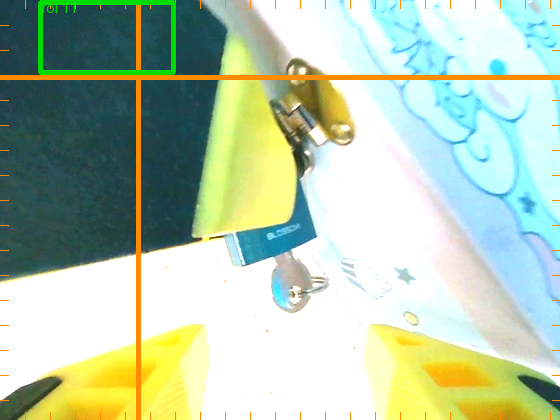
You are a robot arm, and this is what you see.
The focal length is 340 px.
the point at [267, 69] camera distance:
9.3 cm.
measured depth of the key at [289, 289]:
8.9 cm.
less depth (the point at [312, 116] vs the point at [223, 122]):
The point at [223, 122].
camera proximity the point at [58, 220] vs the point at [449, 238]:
The point at [58, 220].
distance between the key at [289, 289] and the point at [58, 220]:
6.0 cm.
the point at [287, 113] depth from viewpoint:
8.7 cm.
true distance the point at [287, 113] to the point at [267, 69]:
1.6 cm.
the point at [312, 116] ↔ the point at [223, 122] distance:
3.5 cm.
